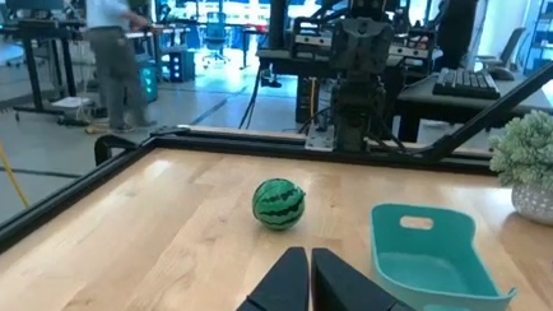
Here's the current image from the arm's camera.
For this image, determine the depth of the green fruit.

18.2 inches

By how much, and which way, is the green fruit off to the side of the gripper?

left: 0.2 inches

